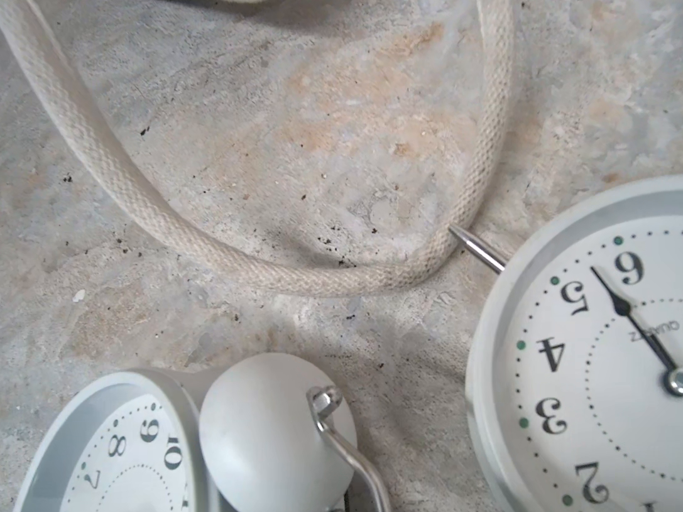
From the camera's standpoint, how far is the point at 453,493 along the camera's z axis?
0.145 meters

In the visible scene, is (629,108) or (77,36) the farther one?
(77,36)

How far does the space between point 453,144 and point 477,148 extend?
0.020 m

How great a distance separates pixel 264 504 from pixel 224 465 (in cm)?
1.5

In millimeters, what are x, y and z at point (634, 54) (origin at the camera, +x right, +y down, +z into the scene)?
(125, -80, 172)

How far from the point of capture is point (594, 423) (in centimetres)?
10.1

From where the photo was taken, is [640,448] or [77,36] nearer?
[640,448]

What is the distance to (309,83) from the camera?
0.811 feet

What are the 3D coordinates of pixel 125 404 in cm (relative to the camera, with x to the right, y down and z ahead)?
(-7.0, 4.6, 14.6)

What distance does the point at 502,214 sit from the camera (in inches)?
6.80

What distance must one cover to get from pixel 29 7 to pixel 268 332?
135 mm

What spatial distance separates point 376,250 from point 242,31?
176mm

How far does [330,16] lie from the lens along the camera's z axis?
25.7 centimetres

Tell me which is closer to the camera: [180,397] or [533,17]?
[180,397]

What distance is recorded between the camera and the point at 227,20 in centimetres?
29.7

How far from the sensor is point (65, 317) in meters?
0.271

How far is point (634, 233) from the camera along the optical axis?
4.27 inches

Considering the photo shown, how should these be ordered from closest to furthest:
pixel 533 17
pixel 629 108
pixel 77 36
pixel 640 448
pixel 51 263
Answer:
pixel 640 448 → pixel 629 108 → pixel 533 17 → pixel 51 263 → pixel 77 36

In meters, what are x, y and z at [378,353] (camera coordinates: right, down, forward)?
(0.016, 0.039, 0.176)

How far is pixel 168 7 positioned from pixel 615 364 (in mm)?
352

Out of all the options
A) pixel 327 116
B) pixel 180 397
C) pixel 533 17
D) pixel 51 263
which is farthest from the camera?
pixel 51 263

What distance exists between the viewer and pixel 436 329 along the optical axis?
0.554ft

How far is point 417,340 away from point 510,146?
0.090 meters
